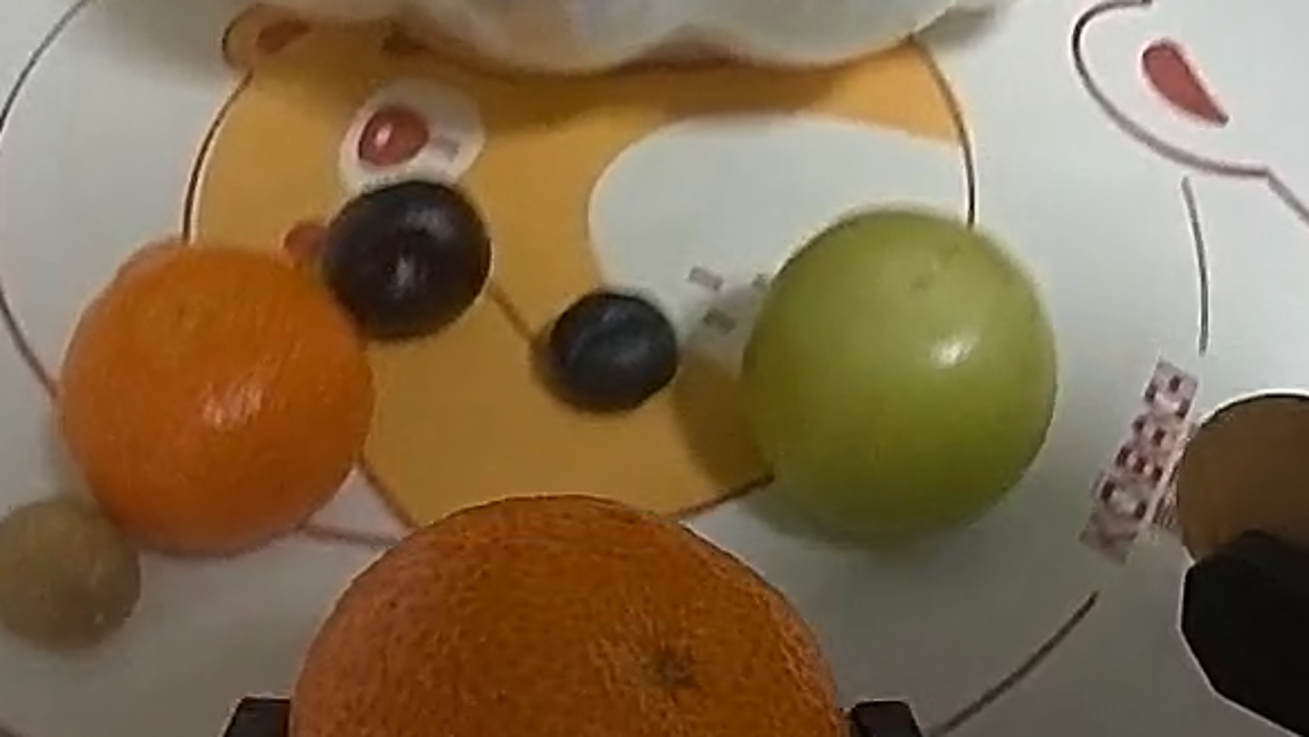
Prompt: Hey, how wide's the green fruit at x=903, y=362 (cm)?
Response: 4.6 cm

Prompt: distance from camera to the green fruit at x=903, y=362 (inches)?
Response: 7.4 in

